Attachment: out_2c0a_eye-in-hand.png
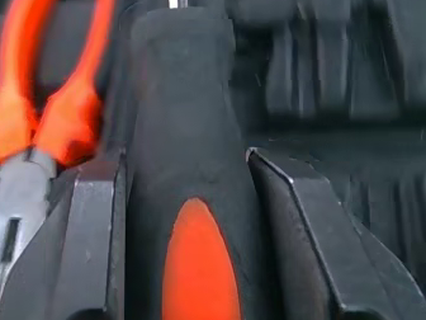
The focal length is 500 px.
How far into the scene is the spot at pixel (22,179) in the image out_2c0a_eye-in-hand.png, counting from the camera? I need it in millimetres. 157 mm.
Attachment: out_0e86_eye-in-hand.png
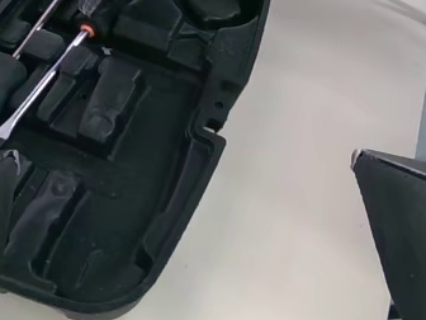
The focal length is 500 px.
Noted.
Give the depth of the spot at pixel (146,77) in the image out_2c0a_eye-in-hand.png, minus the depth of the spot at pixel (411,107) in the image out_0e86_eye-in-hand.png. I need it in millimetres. -225 mm.
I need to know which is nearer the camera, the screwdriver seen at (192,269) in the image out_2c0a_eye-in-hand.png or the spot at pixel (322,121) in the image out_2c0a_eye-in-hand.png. The screwdriver seen at (192,269) in the image out_2c0a_eye-in-hand.png.
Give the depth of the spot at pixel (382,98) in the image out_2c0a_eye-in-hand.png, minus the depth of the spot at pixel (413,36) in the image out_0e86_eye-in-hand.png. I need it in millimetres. -205 mm.
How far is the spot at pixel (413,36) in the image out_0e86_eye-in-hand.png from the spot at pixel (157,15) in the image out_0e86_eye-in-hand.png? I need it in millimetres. 185 mm.
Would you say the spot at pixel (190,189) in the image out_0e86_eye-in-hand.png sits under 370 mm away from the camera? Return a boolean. True
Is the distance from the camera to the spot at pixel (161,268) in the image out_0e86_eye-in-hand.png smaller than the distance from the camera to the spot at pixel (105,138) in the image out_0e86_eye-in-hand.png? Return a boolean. True
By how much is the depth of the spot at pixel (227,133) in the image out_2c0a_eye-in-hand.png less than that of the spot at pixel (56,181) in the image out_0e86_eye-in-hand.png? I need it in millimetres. 132 mm.
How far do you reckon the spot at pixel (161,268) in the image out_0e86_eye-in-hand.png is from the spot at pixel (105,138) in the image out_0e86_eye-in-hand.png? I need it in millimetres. 72 mm.
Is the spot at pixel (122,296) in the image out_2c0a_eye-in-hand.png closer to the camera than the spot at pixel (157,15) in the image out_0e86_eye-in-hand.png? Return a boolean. True
